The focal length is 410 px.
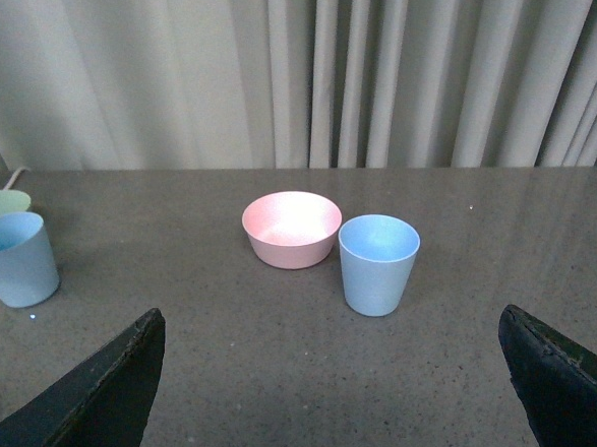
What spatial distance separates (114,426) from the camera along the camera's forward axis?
0.08 meters

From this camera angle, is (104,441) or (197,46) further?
(197,46)

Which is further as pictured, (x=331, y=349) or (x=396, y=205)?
(x=396, y=205)

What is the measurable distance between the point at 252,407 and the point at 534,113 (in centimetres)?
60.9

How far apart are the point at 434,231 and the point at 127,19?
1.760ft

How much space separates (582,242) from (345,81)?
39.7 centimetres

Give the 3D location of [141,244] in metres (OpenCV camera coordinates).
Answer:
(-0.205, 0.027, 0.527)

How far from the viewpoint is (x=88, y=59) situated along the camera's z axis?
61.4 cm

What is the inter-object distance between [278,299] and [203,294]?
8.2 centimetres

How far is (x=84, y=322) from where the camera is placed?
1.352 feet

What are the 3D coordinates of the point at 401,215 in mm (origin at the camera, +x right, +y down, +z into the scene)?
(147, -11, 579)

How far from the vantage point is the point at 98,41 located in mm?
603

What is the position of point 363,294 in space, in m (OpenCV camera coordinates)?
(0.064, 0.069, 0.396)

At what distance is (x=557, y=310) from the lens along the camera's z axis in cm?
42.1

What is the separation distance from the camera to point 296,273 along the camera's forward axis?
473 mm

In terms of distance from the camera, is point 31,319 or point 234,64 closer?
point 31,319

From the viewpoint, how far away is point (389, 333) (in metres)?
0.40

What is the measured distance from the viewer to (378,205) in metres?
0.60

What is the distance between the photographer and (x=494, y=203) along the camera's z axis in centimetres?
60.9

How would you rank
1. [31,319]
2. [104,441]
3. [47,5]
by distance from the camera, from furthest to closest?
[47,5], [31,319], [104,441]

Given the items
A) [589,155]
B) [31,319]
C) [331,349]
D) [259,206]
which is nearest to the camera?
[331,349]

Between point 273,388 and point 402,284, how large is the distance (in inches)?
6.08

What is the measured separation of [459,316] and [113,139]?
0.61 m
